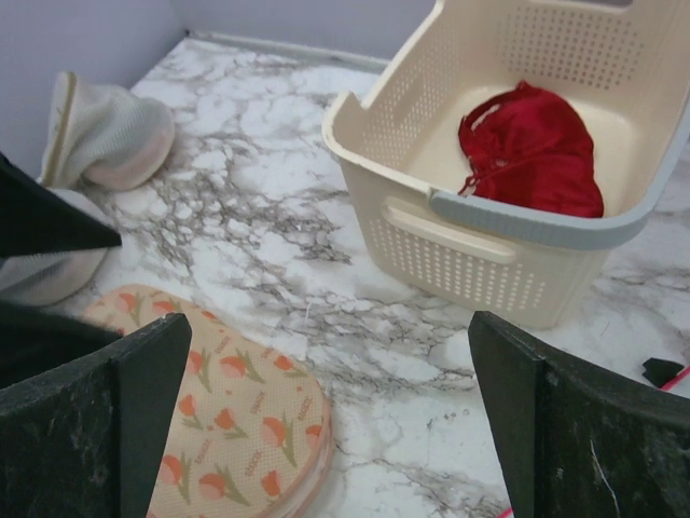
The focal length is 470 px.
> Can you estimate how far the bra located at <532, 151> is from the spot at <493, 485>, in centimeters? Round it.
Going straight from the spot at <493, 485> to the bra located at <532, 151> covers 37cm.
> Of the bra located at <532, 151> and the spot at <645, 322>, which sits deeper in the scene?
As for the bra located at <532, 151> and the spot at <645, 322>, the farther away is the bra located at <532, 151>.
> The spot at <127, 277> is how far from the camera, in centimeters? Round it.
The estimated depth of the spot at <127, 277> from the camera is 60cm.
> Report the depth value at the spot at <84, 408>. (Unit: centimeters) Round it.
Looking through the camera, the spot at <84, 408> is about 9cm away.
